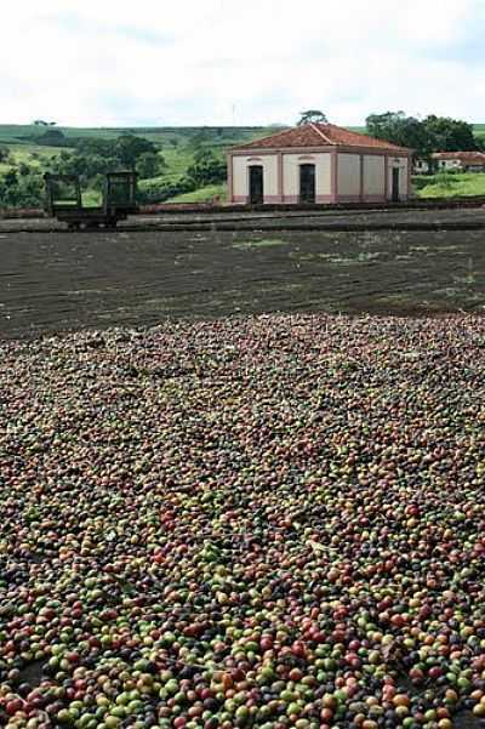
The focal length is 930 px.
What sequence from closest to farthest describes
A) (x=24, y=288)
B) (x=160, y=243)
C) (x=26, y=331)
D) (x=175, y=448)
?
(x=175, y=448) < (x=26, y=331) < (x=24, y=288) < (x=160, y=243)

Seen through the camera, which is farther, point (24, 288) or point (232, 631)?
point (24, 288)

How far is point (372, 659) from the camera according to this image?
3.22 m

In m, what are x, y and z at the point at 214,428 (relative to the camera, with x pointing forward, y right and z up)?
(5.88, -0.18, -0.40)

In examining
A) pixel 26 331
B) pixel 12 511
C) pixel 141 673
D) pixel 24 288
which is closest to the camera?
pixel 141 673

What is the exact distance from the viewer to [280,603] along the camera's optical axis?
3.64m

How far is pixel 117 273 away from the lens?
15.0 metres

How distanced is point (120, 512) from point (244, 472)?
78cm

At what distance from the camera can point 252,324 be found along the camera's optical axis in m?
9.80

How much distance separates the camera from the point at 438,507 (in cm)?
448

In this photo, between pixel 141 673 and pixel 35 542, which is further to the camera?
pixel 35 542

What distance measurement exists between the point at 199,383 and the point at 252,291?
5602 mm

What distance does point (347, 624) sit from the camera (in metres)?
3.47

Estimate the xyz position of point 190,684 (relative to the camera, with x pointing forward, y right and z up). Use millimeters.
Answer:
(3135, -173, -1073)

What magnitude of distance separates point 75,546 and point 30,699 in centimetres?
120

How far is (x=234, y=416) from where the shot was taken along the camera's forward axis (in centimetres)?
611

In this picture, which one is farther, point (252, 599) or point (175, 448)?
point (175, 448)

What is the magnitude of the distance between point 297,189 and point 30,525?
47.5 meters

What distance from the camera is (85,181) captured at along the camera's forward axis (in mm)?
61906

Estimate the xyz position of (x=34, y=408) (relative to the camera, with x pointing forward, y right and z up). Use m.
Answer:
(6.53, -1.45, -0.30)

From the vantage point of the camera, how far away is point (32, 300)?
11984mm

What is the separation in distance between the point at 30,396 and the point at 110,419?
1007 millimetres

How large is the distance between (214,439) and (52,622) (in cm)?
225
